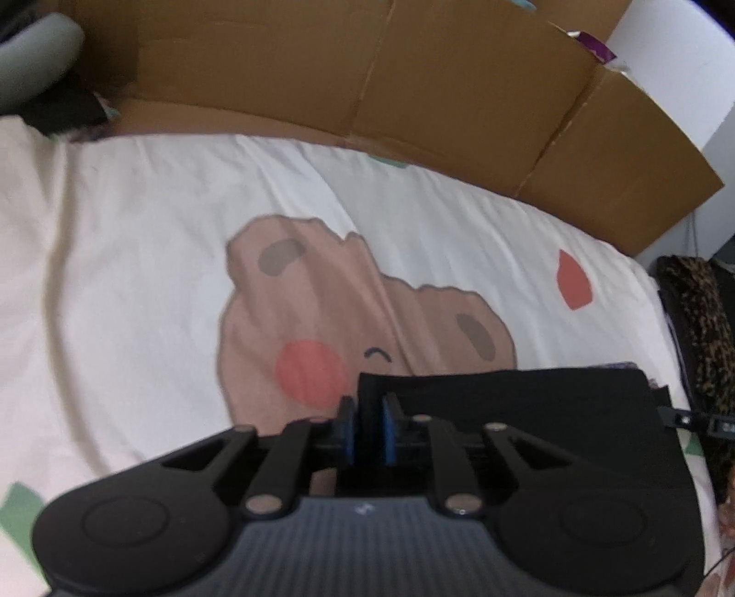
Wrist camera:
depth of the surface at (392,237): 0.240 metres.
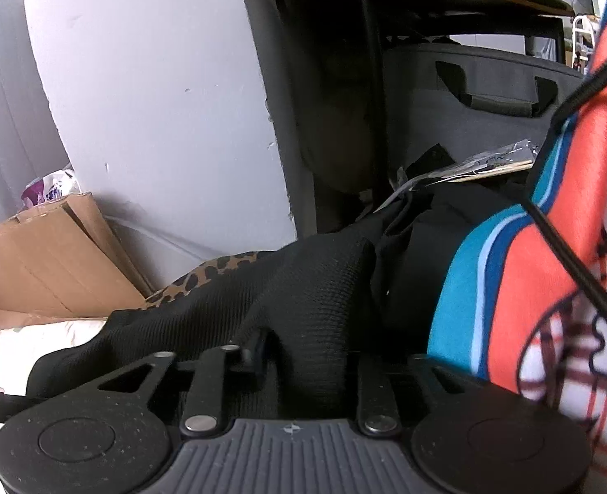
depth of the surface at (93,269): 0.320 metres.
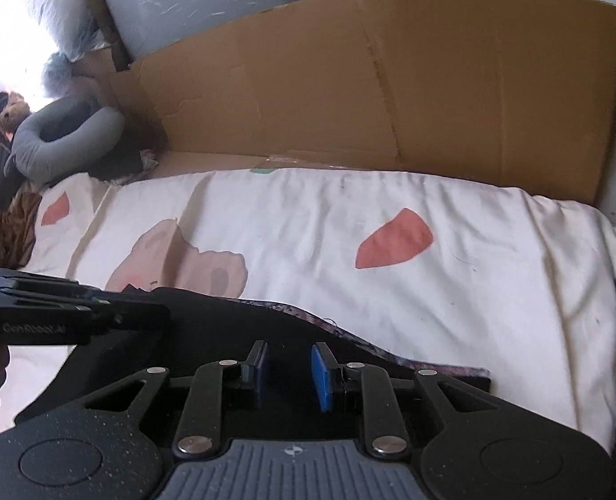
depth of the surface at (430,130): 0.313 metres.
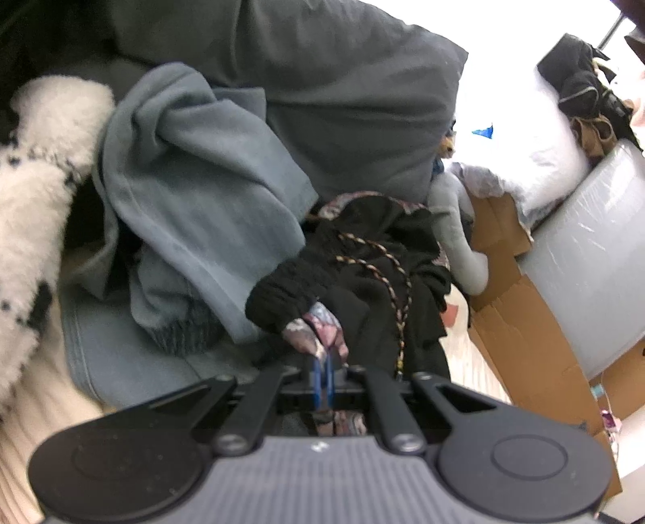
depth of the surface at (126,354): 0.218 metres.
